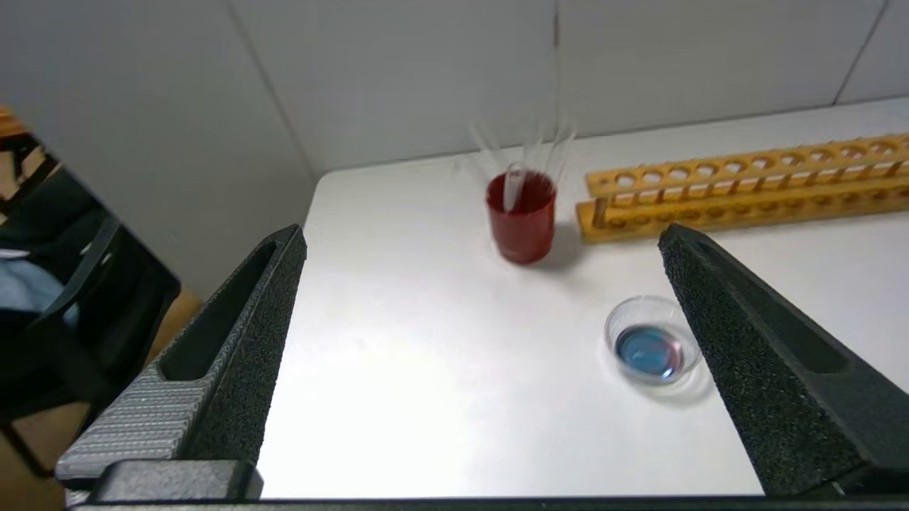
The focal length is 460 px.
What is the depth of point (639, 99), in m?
0.659
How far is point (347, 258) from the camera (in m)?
0.625
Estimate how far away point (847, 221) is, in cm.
51.7
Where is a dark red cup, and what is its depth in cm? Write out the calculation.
Position in the image: (522, 226)
Endpoints: (489, 217), (553, 217)
Apparent span = 553 - 489 = 64 px
True span ~ 7.1 cm
Distance from the camera = focal length * true span / apparent span = 460 * 7.1 / 64 = 51.0 cm
